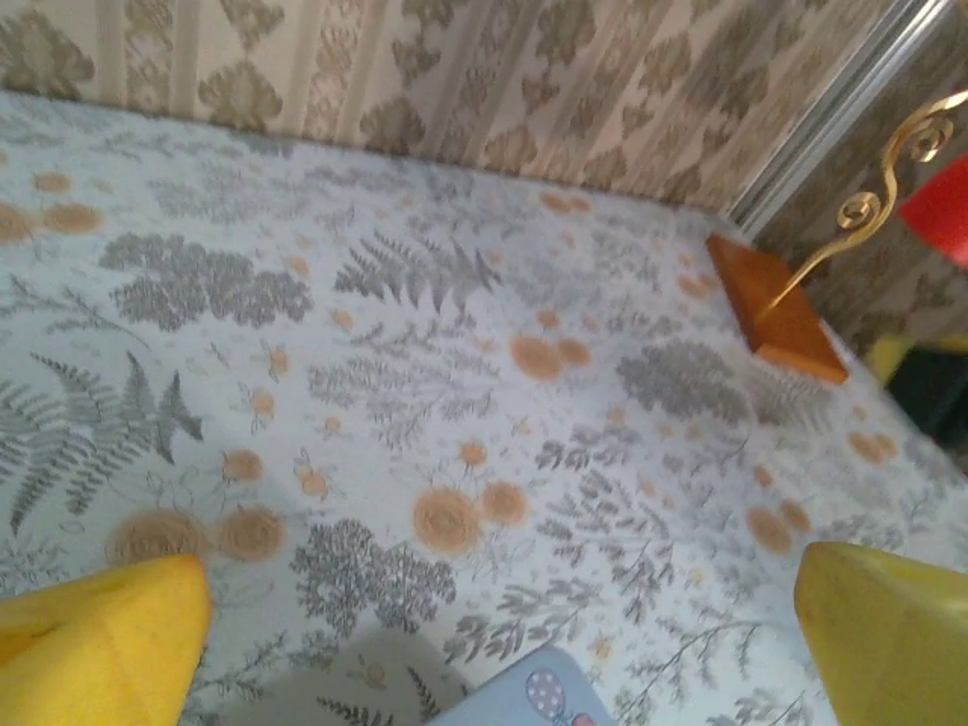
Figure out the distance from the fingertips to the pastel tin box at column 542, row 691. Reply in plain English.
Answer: 6.1 inches, roughly.
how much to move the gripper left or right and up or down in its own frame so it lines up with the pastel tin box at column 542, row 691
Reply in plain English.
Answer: Move the gripper 0.7 inches right and 5.3 inches down.
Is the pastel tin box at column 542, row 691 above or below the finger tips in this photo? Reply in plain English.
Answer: In the photo, the pastel tin box at column 542, row 691 is below the finger tips.
